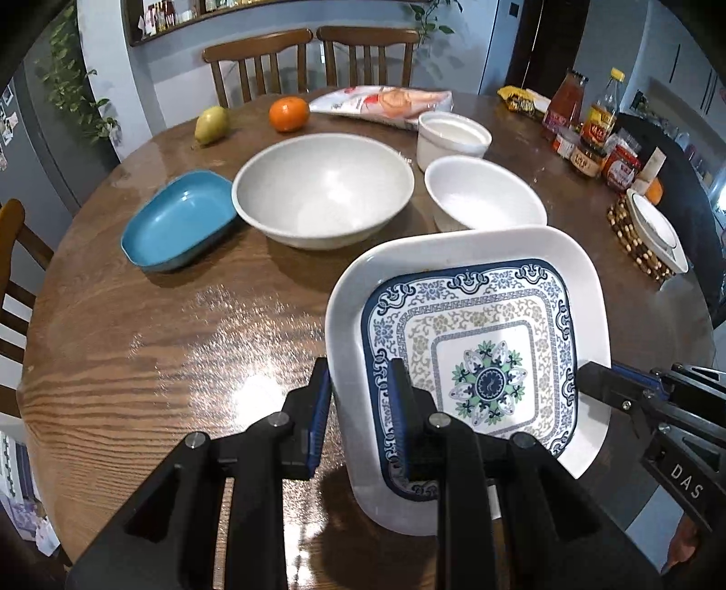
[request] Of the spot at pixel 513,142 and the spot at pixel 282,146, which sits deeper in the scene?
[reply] The spot at pixel 513,142
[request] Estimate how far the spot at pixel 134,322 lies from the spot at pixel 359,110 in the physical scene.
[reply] 0.393m
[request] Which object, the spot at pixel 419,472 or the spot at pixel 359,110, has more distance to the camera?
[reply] The spot at pixel 359,110
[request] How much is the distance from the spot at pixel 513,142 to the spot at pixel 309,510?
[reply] 0.559m
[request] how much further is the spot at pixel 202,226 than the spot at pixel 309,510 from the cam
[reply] 0.111m
